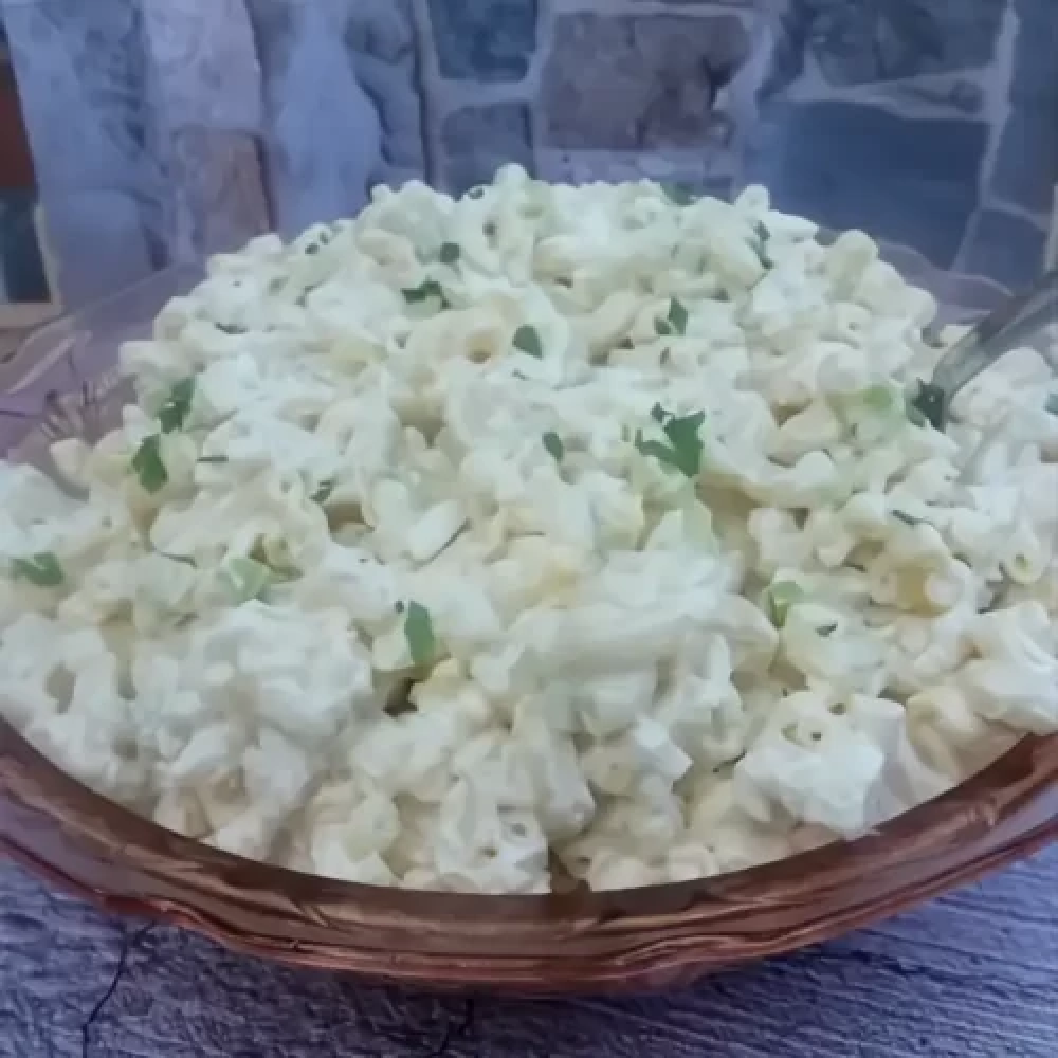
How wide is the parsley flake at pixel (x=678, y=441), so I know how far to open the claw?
To grasp the parsley flake at pixel (x=678, y=441), the gripper must open about 1.3 centimeters.
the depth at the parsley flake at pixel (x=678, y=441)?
From the lens, the parsley flake at pixel (x=678, y=441) is about 46.6 centimeters away.
